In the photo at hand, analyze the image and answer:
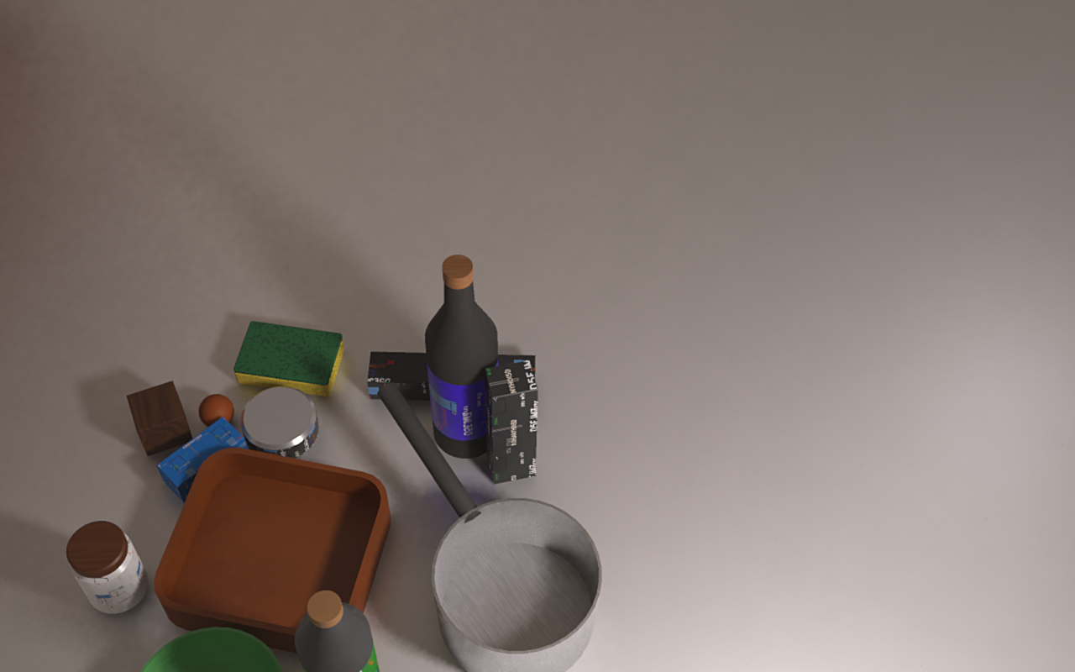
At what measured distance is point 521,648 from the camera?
1358 mm

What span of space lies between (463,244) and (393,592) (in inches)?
19.10

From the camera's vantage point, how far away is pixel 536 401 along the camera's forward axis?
1356 millimetres

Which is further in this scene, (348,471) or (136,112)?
(136,112)

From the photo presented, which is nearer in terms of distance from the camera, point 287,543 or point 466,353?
point 466,353

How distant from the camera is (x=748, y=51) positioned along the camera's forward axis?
1901 millimetres

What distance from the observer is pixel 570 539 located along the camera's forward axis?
1376 millimetres

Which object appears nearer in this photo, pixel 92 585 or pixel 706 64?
pixel 92 585

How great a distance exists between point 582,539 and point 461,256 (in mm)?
319

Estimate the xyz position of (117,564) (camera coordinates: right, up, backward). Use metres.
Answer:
(-0.419, -0.228, -1.309)

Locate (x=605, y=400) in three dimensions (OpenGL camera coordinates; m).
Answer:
(0.081, -0.076, -1.544)

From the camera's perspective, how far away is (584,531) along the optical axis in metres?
1.34

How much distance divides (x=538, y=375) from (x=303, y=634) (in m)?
0.49

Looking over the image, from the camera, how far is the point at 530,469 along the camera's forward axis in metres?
1.47

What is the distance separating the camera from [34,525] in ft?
4.71

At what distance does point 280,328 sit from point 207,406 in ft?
0.45

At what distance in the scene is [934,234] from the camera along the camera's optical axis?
1.70 m
